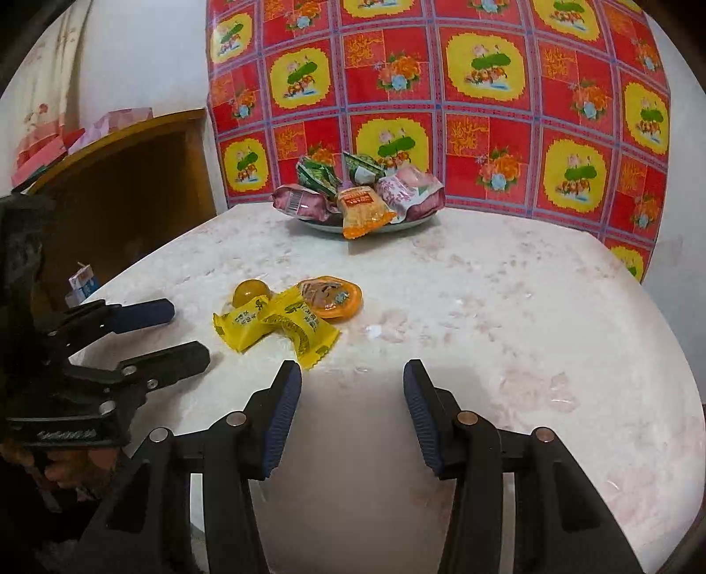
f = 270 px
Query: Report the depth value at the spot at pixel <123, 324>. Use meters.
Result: about 0.143m
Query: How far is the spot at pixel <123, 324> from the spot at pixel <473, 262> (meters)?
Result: about 0.290m
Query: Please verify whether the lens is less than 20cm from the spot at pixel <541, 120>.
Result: no
